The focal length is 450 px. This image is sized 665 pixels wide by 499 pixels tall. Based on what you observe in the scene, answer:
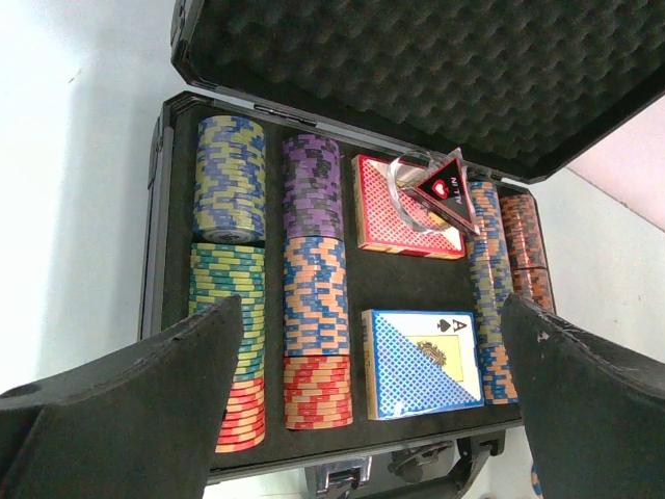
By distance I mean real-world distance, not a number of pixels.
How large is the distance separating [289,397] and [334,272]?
0.236 ft

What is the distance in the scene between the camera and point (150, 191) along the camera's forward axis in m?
0.28

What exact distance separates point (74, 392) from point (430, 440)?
0.25 meters

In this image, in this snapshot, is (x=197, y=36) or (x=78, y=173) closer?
(x=197, y=36)

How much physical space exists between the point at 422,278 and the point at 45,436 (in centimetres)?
27.0

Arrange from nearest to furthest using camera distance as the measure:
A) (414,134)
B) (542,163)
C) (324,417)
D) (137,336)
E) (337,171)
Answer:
(324,417), (137,336), (337,171), (414,134), (542,163)

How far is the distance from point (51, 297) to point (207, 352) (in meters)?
0.17

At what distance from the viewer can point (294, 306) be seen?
252 millimetres

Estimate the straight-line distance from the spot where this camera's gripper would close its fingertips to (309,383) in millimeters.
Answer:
107

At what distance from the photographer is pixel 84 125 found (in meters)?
0.28

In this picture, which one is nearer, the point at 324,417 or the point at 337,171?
the point at 324,417

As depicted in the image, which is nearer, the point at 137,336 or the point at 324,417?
the point at 324,417

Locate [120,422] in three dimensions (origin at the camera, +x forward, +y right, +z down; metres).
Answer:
(0.082, -0.037, 0.030)

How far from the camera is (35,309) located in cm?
24.5

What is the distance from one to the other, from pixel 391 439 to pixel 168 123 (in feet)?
0.73

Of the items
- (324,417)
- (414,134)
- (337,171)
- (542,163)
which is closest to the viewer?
(324,417)

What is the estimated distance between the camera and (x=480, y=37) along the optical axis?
0.934 ft

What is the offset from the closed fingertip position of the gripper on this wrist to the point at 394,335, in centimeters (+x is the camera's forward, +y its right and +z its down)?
(12.9, 2.6, 3.4)

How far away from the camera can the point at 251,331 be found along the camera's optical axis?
23.0cm

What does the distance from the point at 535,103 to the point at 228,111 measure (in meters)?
0.24

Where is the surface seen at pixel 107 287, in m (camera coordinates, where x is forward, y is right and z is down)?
(0.263, -0.126, 0.021)

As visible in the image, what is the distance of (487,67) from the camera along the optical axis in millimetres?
307

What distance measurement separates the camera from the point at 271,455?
23.2 centimetres

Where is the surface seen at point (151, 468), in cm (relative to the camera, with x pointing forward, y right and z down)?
(9.2, -3.6, 4.4)

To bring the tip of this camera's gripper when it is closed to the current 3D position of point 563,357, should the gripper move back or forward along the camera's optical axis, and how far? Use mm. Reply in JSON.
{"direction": "back", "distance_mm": 54}

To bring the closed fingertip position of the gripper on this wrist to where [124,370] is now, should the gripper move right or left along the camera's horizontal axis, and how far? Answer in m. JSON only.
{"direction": "left", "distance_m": 0.053}

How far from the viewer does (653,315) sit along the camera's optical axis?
587 mm
